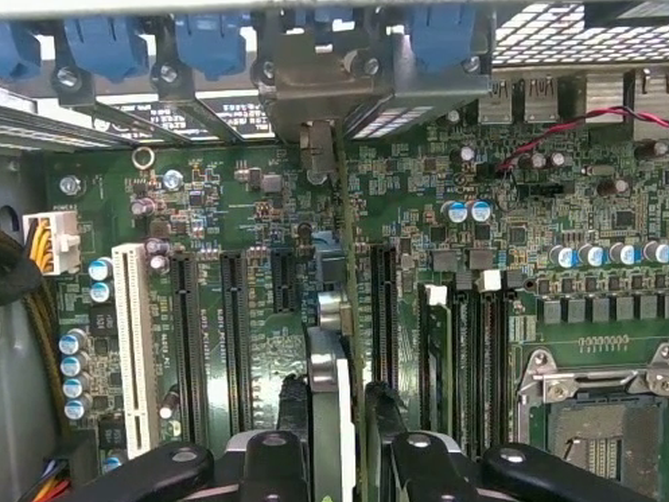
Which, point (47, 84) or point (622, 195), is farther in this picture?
point (622, 195)

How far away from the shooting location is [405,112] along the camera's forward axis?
0.437ft

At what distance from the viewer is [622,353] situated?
0.768 feet

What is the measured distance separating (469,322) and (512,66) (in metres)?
0.10

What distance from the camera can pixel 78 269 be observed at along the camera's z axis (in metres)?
0.21

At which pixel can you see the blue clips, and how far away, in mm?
(104,47), 90 mm

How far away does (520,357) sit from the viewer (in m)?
0.23

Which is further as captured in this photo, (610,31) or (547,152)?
(547,152)

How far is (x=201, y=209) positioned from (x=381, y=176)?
7.5 cm

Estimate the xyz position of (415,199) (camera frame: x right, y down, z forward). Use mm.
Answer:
(33, -21, 220)

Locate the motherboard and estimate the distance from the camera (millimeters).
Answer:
[421, 244], 223 millimeters

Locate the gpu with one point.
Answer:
[333,446]

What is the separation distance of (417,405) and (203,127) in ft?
0.48

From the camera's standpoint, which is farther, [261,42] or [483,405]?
[483,405]

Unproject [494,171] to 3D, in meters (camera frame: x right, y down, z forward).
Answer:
(0.065, -0.032, 0.216)

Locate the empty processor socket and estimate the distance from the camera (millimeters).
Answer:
(603, 412), 236 millimeters

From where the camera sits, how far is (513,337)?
0.23 m

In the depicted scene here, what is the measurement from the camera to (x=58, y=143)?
175 mm

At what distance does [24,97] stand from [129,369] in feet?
0.42

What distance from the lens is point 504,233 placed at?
0.23m

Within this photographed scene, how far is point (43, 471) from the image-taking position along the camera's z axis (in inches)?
7.80
